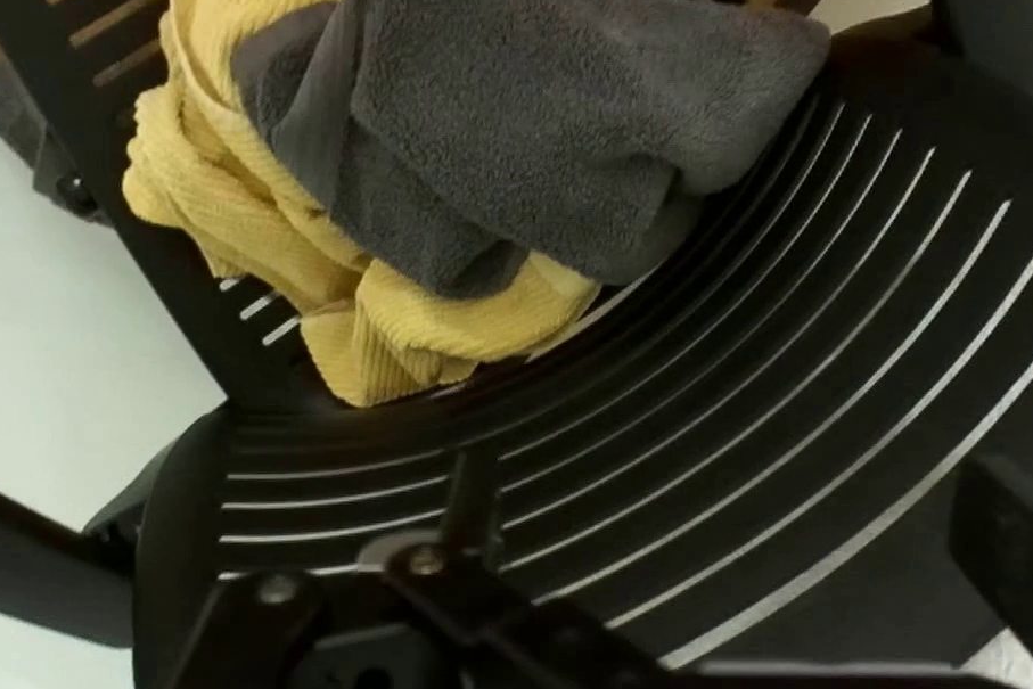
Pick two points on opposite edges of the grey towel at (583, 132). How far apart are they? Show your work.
Real size: about 30.0 cm
Edges: (260, 132), (775, 132)
Apparent size = 775 - 260 = 515 px
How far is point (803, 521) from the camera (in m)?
0.344
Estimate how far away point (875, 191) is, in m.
0.403
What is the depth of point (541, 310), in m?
0.506
